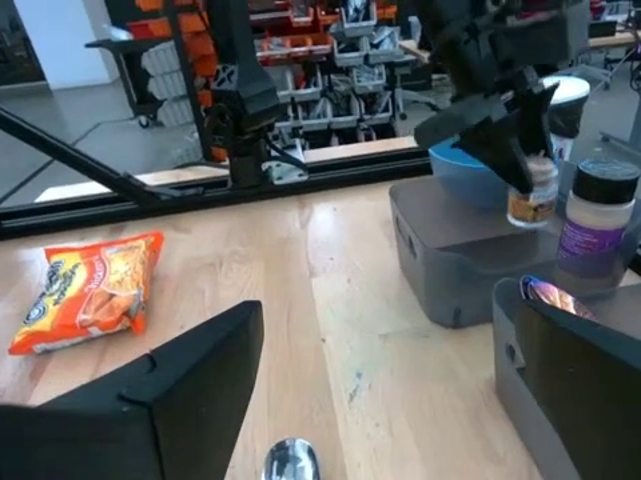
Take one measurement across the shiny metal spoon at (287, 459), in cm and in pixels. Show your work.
Actual span ≈ 3.0 cm
Edges: (266, 459), (317, 459)
Apparent span = 317 − 266 = 51 px
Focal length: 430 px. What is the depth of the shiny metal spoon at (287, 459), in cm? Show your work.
Distance from the camera = focal length × actual span / apparent span = 430 × 3.0 / 51 = 25.3 cm
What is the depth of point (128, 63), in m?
3.482
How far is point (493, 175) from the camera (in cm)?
46.2
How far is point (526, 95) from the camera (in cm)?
37.6
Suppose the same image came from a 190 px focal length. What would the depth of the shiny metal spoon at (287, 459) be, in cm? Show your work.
Distance from the camera = focal length × actual span / apparent span = 190 × 3.0 / 51 = 11.2 cm
